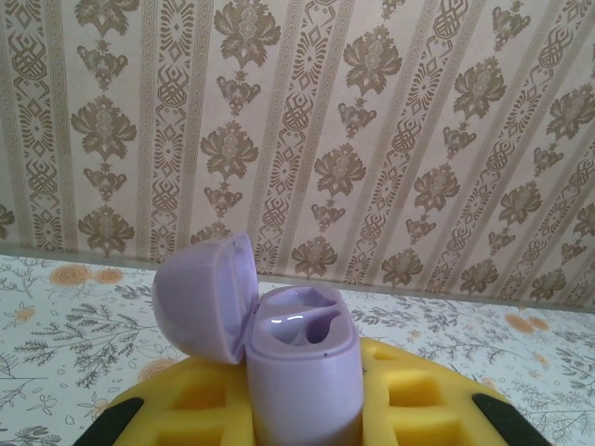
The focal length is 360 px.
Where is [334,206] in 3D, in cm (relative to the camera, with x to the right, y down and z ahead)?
(4.6, -2.3, 49.5)

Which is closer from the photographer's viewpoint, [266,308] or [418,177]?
[266,308]

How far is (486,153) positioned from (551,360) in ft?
0.958

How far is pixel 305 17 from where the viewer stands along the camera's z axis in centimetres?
37.8

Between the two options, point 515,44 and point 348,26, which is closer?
point 348,26

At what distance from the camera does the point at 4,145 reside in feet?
1.329

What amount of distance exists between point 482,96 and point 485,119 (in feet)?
0.102

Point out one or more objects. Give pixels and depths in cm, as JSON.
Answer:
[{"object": "lid-open charging case", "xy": [302, 358], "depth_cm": 5.5}]

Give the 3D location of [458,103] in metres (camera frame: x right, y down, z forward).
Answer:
(0.195, -0.148, 0.444)

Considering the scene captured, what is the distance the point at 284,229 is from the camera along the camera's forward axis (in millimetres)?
503

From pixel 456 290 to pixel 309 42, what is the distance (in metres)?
0.449

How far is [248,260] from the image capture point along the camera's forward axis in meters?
0.089

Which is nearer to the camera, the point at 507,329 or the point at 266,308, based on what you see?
the point at 266,308

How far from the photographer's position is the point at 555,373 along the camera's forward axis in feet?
1.517

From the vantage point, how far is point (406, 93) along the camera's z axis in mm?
431

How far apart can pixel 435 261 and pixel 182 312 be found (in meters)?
0.556

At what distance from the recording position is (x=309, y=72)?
405 mm

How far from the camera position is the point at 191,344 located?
0.064 metres
